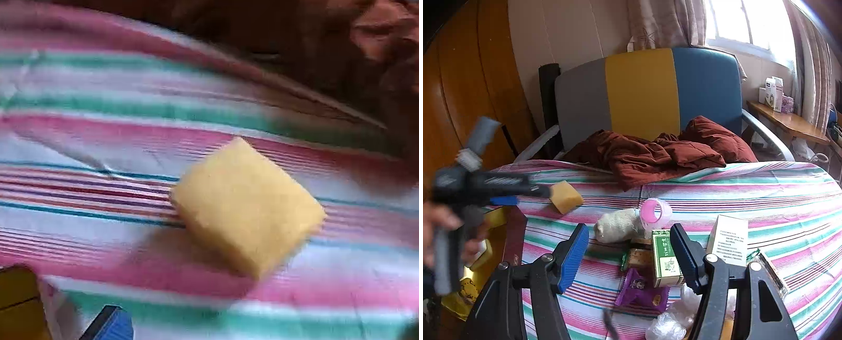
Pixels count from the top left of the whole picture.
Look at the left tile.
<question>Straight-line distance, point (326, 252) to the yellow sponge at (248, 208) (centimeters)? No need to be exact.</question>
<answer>approximately 6 cm</answer>
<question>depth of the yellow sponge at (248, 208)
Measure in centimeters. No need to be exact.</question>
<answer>approximately 19 cm</answer>
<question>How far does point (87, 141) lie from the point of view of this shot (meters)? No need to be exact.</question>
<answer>approximately 0.25 m</answer>
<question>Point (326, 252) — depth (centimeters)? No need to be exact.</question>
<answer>approximately 21 cm</answer>
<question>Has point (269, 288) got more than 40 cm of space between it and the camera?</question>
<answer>no</answer>
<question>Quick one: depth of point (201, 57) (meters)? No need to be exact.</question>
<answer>approximately 0.28 m</answer>
